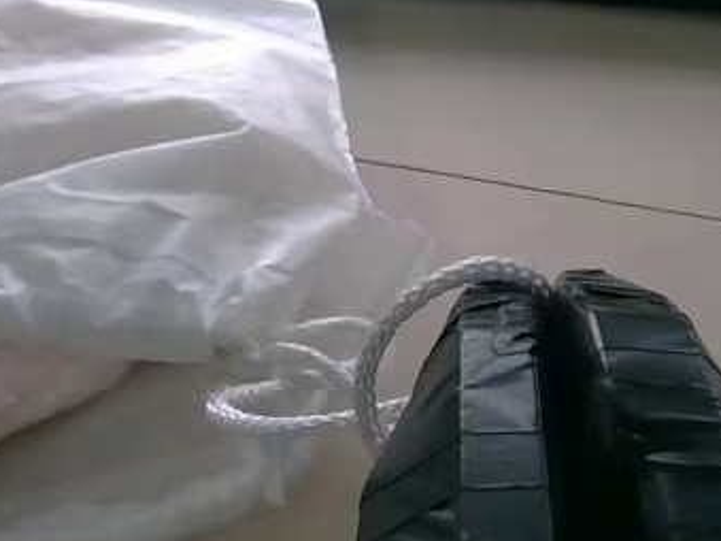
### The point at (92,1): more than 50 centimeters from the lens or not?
no

